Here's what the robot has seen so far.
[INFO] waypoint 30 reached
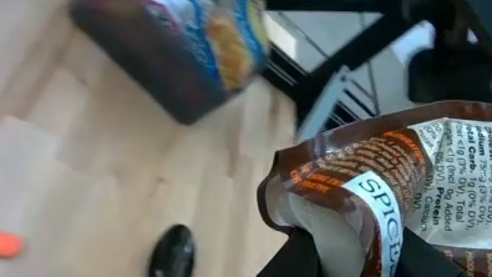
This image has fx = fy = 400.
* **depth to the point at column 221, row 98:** 44.4 centimeters
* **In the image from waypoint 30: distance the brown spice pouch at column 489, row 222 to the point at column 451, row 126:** 2.9 centimeters
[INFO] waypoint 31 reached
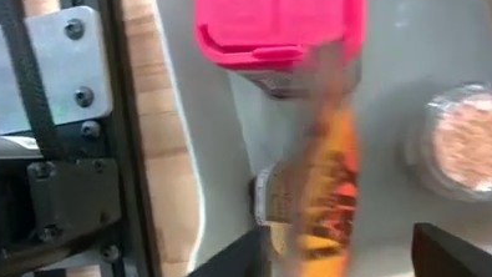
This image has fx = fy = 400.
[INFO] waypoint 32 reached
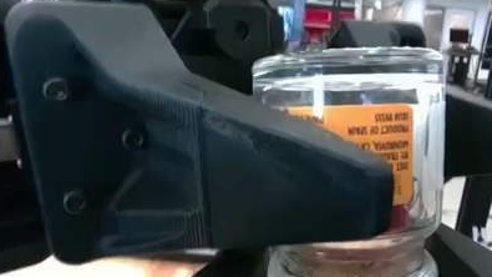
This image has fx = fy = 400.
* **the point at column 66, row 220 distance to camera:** 9.2 centimeters
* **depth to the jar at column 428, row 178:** 8.2 centimeters
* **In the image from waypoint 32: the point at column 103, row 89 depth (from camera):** 8.5 centimeters
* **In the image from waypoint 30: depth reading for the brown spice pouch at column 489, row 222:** 9.6 centimeters
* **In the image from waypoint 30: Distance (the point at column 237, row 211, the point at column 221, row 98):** 12.6 centimeters
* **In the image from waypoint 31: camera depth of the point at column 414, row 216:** 17.6 centimeters
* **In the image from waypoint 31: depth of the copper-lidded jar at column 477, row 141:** 11.5 centimeters
